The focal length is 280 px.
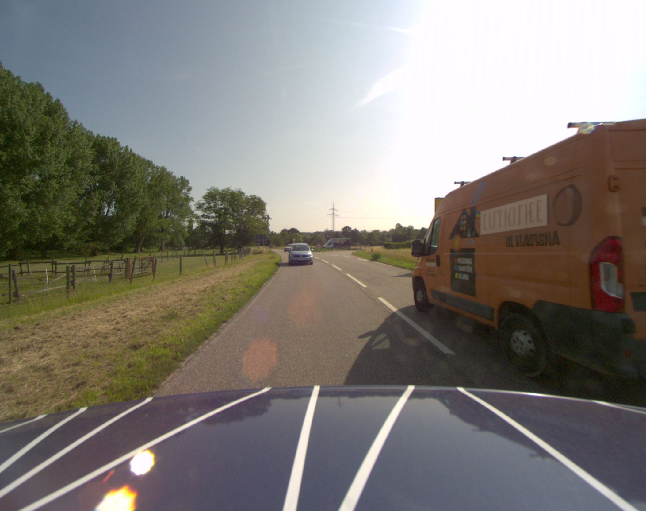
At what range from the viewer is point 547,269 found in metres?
2.73

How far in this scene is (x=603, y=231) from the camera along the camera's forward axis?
222 cm

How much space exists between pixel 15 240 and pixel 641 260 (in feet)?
209

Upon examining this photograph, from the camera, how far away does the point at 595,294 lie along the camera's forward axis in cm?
227

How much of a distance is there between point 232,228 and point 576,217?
73.2 metres

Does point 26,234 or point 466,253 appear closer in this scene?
point 466,253

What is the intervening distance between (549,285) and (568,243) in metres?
0.43

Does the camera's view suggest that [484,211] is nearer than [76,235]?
Yes

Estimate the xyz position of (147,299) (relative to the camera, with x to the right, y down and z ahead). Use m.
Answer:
(-6.27, 1.56, 9.84)

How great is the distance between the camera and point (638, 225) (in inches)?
77.7

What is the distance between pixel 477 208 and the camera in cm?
401

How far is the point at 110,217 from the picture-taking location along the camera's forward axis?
73.9m

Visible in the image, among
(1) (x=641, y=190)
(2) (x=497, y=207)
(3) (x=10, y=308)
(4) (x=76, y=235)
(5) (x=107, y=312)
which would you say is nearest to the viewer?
(1) (x=641, y=190)

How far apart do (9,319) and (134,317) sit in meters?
6.41

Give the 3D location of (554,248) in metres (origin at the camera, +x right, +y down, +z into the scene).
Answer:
(2.16, -0.07, 2.66)

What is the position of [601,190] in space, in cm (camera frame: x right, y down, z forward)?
(219, -52, 224)

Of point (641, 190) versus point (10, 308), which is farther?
point (10, 308)

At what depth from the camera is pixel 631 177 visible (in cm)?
204

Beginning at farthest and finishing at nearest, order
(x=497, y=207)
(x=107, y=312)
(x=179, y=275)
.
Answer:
1. (x=179, y=275)
2. (x=107, y=312)
3. (x=497, y=207)

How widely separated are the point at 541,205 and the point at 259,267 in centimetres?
1731

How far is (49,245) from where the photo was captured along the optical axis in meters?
63.7

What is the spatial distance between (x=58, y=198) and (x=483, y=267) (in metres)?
63.7

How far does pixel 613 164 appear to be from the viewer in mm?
2180
